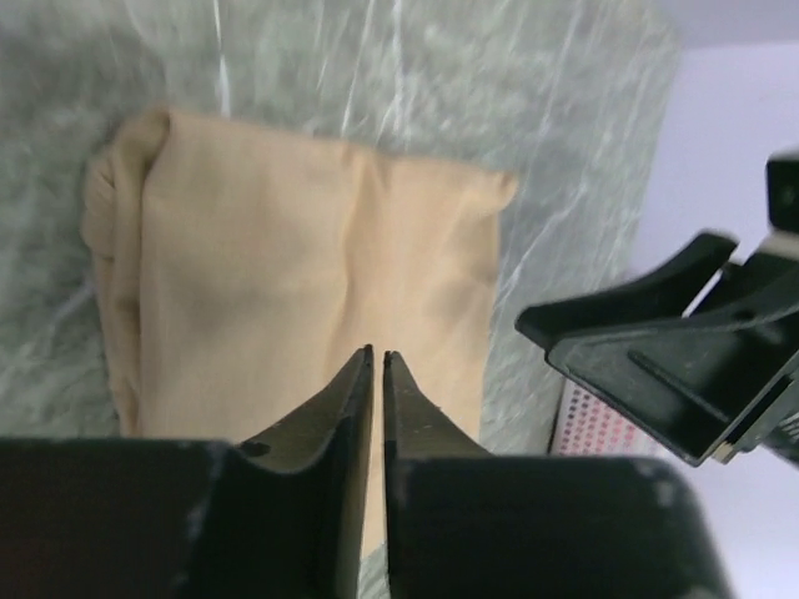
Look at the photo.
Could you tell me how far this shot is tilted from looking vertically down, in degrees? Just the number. 54
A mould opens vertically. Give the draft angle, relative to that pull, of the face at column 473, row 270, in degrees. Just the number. 86
